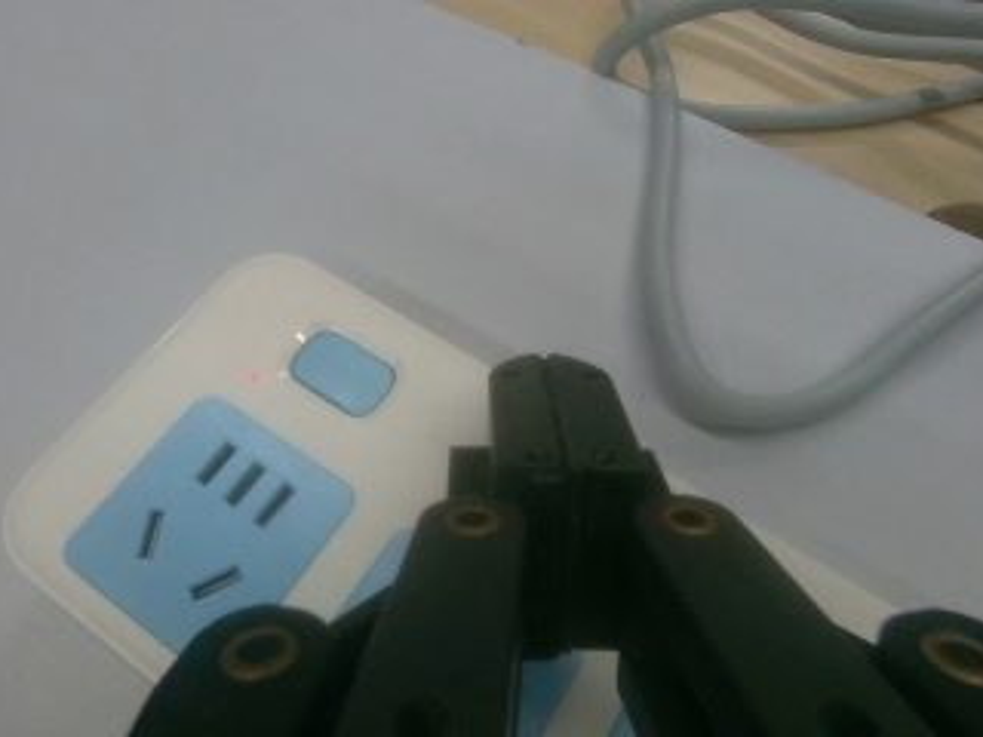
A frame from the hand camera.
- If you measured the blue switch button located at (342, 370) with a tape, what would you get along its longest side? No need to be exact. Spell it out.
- Two centimetres.
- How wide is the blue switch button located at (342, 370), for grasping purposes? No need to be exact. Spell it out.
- One centimetre.
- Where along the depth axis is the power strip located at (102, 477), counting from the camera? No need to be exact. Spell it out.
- Eleven centimetres.
